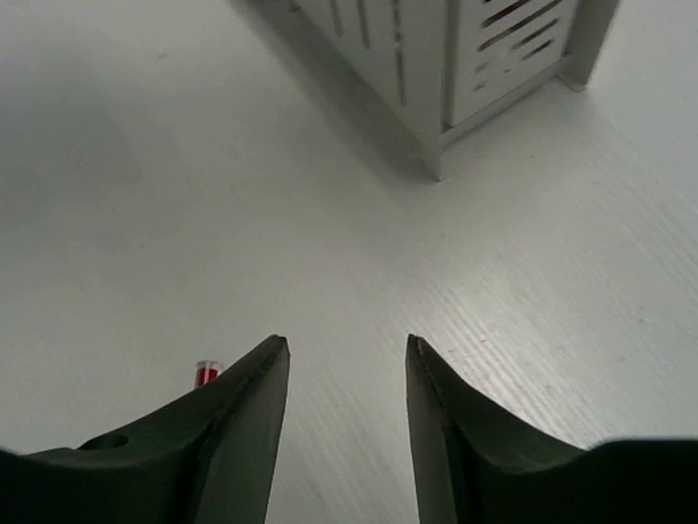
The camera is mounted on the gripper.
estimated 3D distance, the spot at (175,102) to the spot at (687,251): 31.6 cm.
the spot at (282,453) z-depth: 25.1 cm.
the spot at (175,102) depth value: 35.1 cm.
